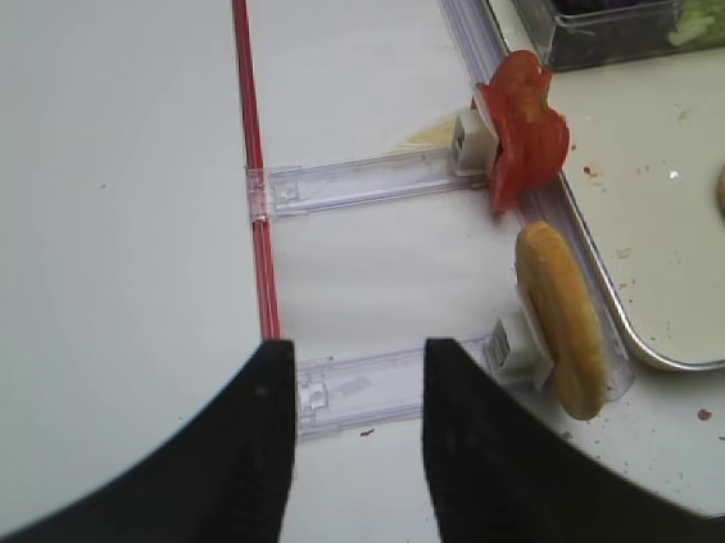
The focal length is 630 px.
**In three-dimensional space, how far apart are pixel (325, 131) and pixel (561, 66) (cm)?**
17.4 cm

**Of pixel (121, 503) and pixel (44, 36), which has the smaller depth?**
pixel (121, 503)

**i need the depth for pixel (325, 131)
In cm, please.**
42.7 cm

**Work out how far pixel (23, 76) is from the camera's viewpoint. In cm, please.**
46.3 cm

